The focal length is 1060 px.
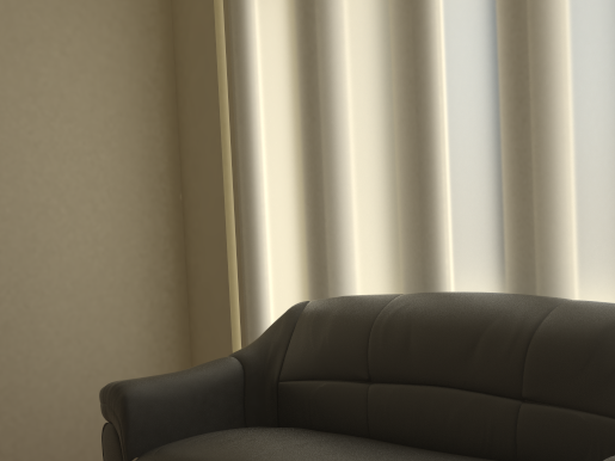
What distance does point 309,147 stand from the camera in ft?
14.8

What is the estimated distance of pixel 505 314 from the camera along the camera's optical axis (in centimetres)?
332

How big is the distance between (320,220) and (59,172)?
124 centimetres

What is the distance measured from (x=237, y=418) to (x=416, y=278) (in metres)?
0.87

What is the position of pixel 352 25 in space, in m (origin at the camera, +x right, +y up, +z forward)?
(0.18, 0.82, 4.29)

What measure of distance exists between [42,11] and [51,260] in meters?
1.10

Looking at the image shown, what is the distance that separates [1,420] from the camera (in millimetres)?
4686

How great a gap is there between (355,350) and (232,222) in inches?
58.8

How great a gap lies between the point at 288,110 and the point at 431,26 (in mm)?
888

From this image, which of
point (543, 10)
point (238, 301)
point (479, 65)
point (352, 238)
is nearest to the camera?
point (543, 10)

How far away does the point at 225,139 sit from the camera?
199 inches

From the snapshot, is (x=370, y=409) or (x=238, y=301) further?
(x=238, y=301)

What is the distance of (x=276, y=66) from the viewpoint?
467 centimetres

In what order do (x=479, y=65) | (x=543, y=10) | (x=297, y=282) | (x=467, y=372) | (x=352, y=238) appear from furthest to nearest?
(x=297, y=282) → (x=352, y=238) → (x=479, y=65) → (x=543, y=10) → (x=467, y=372)

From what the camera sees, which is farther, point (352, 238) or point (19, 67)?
point (19, 67)

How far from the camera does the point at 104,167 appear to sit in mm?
5036

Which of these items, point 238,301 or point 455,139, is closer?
point 455,139

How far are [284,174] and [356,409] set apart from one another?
1.32 metres

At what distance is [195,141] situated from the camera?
5190mm

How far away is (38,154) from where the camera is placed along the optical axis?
4.83 meters

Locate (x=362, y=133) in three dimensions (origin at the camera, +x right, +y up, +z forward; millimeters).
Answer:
(222, 390, 4274)

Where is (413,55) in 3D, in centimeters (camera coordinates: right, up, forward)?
(41, 66, 404)

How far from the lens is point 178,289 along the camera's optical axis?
527 cm
